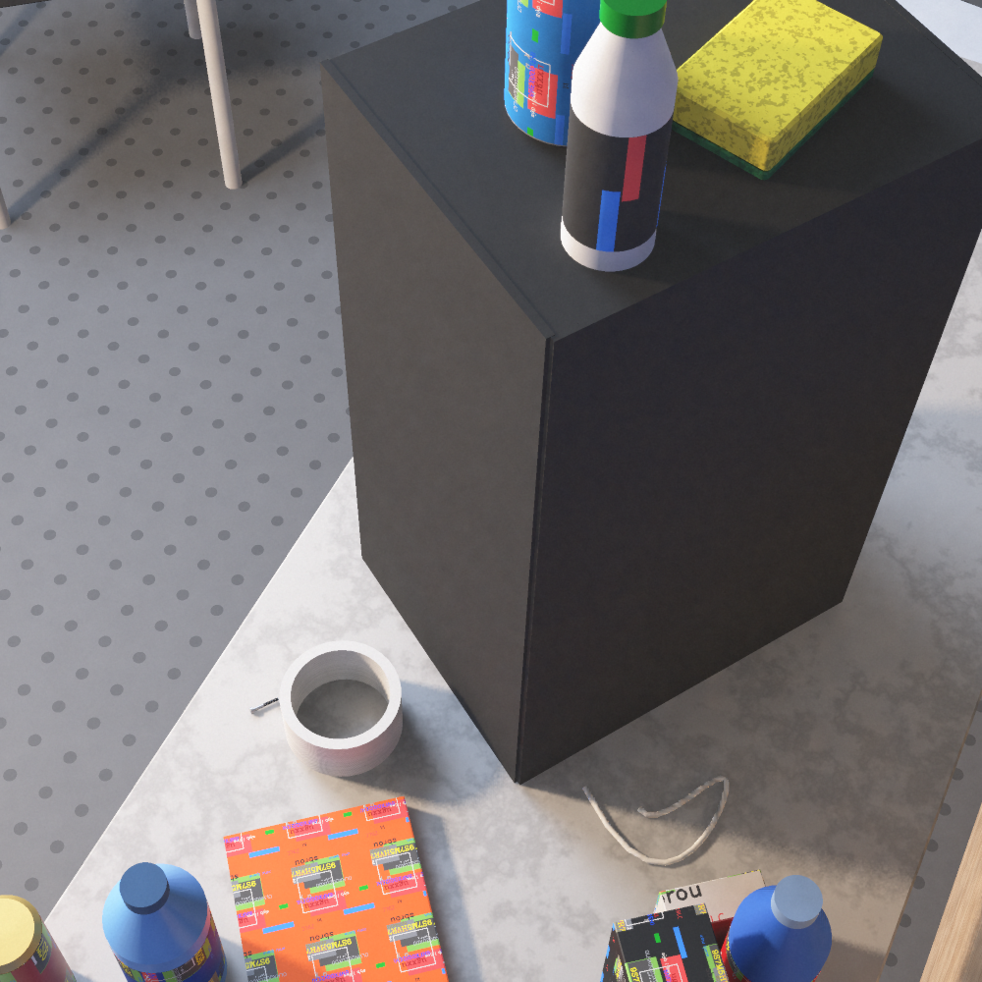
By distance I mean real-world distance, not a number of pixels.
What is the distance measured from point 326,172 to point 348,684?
1.633 m

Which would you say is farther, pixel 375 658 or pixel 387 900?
pixel 375 658

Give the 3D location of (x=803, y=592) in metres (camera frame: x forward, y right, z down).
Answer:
(1.322, 0.246, 0.080)

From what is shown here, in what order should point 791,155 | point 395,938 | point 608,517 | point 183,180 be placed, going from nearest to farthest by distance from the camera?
point 791,155 < point 608,517 < point 395,938 < point 183,180

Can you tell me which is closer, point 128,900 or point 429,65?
point 429,65

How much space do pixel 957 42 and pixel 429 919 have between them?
5.304 feet

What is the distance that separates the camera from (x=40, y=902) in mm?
2086

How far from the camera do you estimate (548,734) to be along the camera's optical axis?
1.244 m

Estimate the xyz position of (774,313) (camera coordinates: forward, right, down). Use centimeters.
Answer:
(95.6, 16.1, -10.1)

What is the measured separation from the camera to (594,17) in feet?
2.786

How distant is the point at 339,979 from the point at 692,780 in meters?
0.310

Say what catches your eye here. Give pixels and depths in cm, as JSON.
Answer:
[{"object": "bottle", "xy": [779, 934], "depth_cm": 104.8}]

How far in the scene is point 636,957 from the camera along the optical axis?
1030mm

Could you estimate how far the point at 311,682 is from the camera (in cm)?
132.2

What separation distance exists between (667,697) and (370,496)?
0.932ft

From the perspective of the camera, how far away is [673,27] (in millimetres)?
986

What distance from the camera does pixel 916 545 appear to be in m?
1.421

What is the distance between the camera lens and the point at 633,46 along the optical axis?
76.8 cm
